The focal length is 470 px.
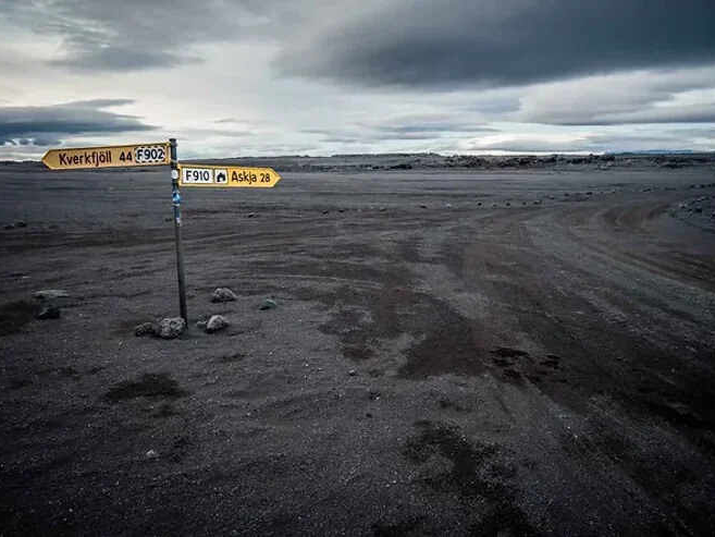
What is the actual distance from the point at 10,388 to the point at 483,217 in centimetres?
1898

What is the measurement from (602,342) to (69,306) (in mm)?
8858

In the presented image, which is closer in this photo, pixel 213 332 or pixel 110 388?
pixel 110 388

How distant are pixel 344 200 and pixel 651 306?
2313cm

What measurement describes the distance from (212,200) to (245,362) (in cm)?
2432

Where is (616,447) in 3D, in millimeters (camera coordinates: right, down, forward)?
(2473, 1704, 4416)

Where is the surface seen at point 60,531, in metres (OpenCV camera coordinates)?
(-2.16, 1.91, 3.42)

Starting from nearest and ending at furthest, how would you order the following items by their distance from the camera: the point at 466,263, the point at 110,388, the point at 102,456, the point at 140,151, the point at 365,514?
the point at 365,514
the point at 102,456
the point at 110,388
the point at 140,151
the point at 466,263

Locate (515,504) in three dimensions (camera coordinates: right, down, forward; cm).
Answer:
(125, 187, 367)

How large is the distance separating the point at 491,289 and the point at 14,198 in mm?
30267

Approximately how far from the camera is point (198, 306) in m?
8.44

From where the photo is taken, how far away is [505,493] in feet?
12.4

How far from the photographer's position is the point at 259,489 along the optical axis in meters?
3.84

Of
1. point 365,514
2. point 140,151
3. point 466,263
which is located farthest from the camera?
point 466,263

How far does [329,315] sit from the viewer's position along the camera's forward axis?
26.4 ft

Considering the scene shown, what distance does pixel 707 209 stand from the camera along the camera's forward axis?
2335 cm

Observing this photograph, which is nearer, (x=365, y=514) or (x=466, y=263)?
(x=365, y=514)

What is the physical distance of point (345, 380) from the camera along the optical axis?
5.68m

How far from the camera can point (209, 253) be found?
525 inches

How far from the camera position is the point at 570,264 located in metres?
12.0

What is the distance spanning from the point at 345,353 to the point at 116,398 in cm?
281

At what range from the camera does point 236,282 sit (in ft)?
33.2
